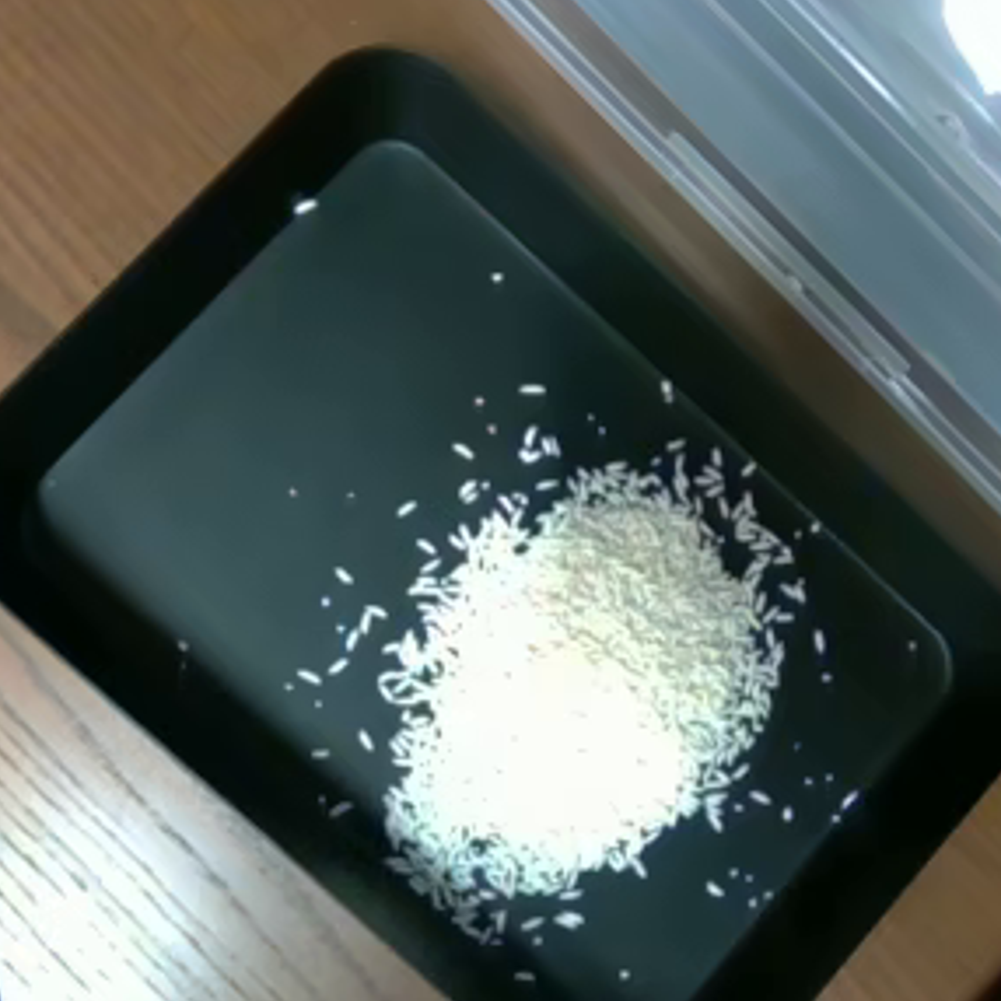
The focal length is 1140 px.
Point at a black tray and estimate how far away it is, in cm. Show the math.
Pixel: (386, 281)
Endpoints: (137, 259), (874, 922)
Span in the image = sqrt((874 - 137)^2 + (922 - 259)^2) = 991 px
Physical span: about 28.8 cm
Distance from the camera = focal length * physical span / span in the image = 1140 * 28.8 / 991 = 33.1 cm
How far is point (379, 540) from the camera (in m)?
0.344
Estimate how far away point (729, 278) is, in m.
0.360
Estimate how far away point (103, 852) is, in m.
0.334
